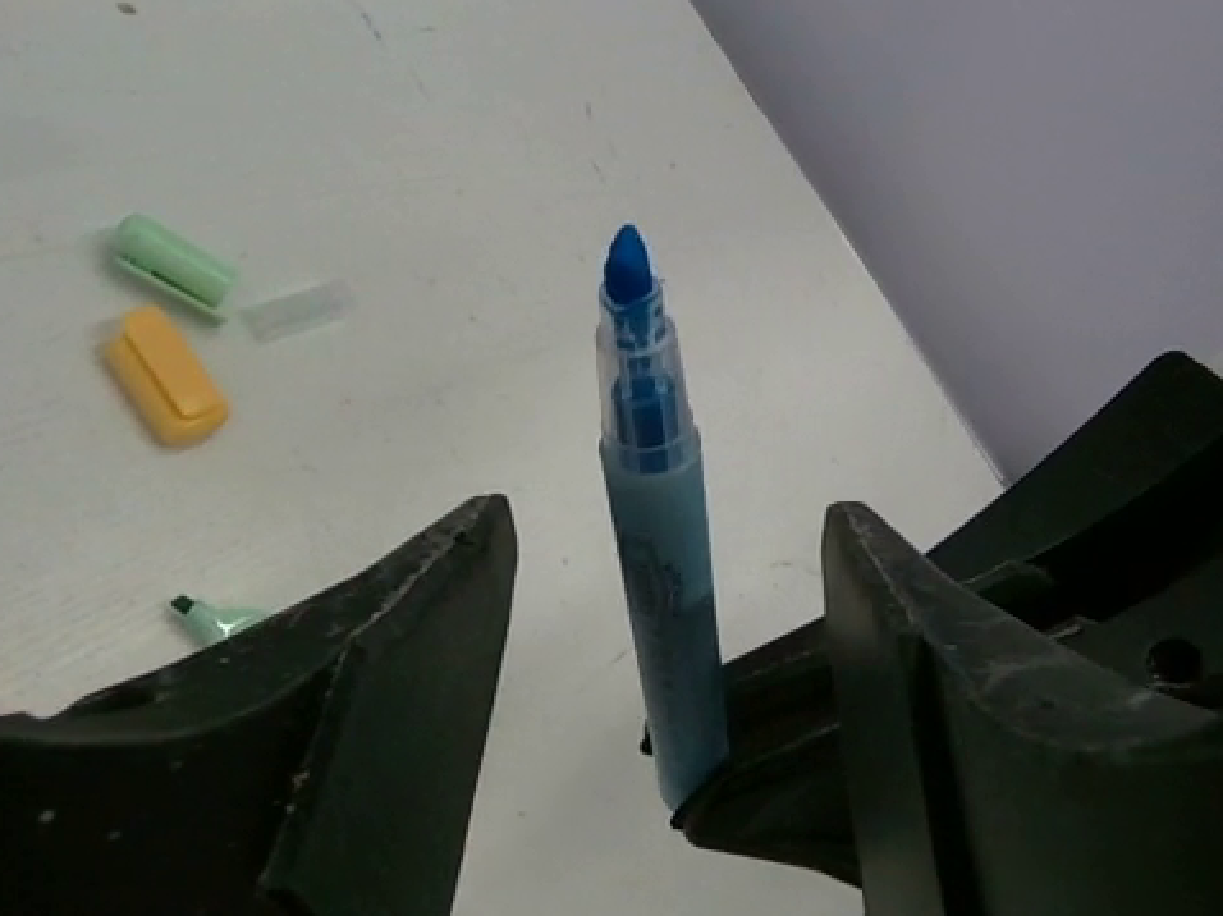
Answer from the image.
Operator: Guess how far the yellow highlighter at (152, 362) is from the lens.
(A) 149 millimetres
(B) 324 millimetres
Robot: (B) 324 millimetres
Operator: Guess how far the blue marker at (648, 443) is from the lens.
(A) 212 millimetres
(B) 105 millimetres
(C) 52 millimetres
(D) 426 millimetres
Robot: (B) 105 millimetres
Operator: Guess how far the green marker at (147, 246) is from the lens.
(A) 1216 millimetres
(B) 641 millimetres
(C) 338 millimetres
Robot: (C) 338 millimetres
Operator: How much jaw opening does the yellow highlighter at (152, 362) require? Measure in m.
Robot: 0.024 metres
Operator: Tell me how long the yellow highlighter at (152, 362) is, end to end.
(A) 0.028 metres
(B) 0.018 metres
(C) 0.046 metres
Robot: (C) 0.046 metres
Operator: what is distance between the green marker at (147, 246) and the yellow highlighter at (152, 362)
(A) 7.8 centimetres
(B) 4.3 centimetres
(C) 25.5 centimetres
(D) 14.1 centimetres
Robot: (B) 4.3 centimetres
